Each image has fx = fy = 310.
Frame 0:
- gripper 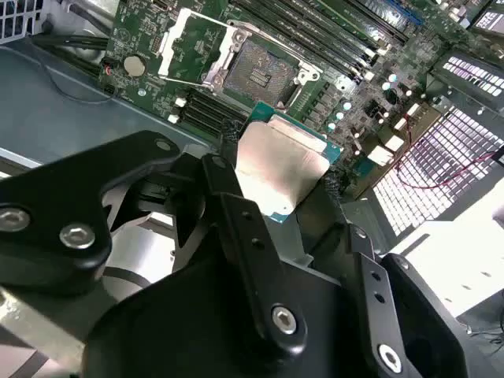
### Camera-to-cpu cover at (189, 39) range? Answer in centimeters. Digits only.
29.4

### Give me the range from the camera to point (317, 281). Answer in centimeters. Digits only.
8.7

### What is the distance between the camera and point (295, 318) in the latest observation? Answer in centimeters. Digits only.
6.3

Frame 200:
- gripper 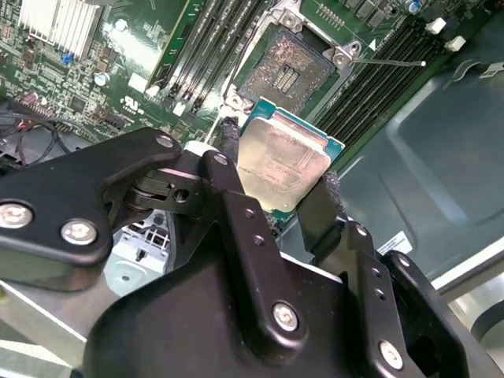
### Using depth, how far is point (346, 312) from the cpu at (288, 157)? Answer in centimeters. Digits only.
7.6

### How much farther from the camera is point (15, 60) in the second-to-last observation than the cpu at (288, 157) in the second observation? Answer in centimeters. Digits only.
14.5

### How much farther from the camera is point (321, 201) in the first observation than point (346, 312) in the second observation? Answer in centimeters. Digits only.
6.4

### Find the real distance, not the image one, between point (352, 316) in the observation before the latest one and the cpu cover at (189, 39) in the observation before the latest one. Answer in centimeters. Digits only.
28.8

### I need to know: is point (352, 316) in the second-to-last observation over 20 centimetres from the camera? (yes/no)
no

